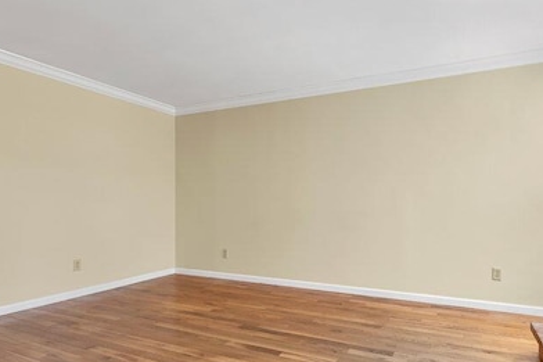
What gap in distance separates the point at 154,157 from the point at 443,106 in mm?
3647

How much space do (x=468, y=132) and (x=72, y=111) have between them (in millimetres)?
4128

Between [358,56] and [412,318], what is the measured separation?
242 cm

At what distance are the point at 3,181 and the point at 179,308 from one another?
200cm

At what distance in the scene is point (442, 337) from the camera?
2.65 m

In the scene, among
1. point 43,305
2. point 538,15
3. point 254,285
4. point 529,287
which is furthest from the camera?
point 254,285

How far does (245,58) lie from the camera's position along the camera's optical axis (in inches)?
142

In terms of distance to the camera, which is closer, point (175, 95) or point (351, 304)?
point (351, 304)

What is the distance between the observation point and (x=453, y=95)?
141 inches

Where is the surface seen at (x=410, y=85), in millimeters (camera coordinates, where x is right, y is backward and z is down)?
(1460, -3816, -982)

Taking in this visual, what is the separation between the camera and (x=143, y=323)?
3.14 meters

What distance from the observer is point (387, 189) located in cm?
387

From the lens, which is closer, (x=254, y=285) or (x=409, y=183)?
(x=409, y=183)

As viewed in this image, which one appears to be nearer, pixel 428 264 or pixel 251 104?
pixel 428 264

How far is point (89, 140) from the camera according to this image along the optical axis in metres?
4.37

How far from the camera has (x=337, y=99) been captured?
423 centimetres

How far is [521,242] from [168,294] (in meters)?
3.61

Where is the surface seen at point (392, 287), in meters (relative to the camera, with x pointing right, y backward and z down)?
(1.30, -3.78, 1.14)

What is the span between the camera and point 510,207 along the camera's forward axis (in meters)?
3.28

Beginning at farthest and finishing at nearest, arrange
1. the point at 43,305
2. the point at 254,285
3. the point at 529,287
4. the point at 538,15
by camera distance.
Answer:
1. the point at 254,285
2. the point at 43,305
3. the point at 529,287
4. the point at 538,15

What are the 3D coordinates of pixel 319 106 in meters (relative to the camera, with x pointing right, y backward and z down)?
(0.58, -4.34, -0.86)

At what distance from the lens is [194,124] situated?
5.28 meters

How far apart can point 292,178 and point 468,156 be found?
1925 mm
